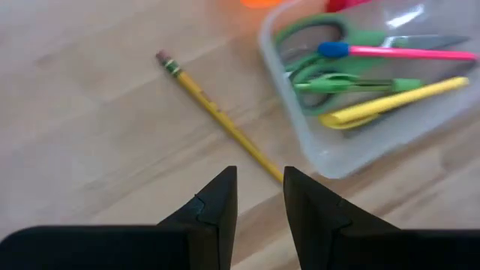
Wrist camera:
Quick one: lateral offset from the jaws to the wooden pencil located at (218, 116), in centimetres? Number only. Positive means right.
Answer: -2.8
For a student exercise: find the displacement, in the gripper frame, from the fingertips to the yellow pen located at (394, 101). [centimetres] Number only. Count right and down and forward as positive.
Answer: (12.1, -1.3, 11.0)
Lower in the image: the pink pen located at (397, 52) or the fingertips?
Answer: the fingertips
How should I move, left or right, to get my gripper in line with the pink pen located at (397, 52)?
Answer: right
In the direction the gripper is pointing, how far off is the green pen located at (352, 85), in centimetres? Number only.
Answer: 10.3
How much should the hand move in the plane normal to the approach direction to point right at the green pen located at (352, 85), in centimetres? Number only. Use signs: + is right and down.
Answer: (8.0, -2.8)
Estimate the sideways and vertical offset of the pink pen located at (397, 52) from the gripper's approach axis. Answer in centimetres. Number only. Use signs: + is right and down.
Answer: (11.7, -5.4)
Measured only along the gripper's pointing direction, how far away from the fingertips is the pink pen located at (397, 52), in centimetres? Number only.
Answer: 11.2
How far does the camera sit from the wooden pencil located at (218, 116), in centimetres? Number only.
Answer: 19.0
